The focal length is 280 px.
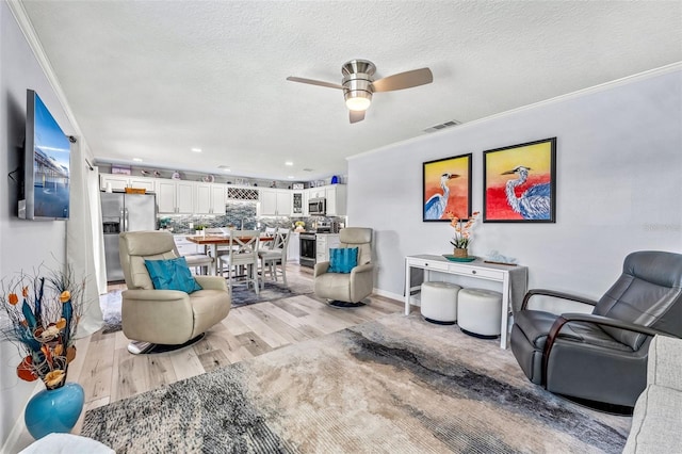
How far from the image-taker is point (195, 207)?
6750 millimetres

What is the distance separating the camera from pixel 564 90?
2549 millimetres

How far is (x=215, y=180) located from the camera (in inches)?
286

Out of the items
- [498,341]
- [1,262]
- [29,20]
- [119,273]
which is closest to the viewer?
[1,262]

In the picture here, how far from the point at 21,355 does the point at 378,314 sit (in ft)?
10.2

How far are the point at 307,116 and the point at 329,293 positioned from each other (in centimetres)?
229

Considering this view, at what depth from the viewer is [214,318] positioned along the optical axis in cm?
271

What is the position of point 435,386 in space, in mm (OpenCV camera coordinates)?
(702, 1186, 2055)

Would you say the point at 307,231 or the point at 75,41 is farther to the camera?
the point at 307,231

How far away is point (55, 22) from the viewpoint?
1701mm

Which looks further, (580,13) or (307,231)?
(307,231)

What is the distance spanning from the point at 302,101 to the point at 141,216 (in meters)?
4.62

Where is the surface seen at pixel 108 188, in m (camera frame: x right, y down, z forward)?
(-4.76, -0.79, 5.64)

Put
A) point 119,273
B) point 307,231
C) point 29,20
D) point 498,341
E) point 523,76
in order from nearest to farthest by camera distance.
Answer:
point 29,20 < point 523,76 < point 498,341 < point 119,273 < point 307,231

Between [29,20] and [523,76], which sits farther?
[523,76]

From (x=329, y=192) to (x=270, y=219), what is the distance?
7.68 feet

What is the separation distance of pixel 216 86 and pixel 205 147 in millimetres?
2313

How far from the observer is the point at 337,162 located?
5660mm

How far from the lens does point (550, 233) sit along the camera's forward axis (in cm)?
282

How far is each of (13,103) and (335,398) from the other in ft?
8.66

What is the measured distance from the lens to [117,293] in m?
4.58

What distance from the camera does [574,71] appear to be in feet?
7.36

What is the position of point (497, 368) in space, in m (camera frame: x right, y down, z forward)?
(1.30, 1.18, 2.31)
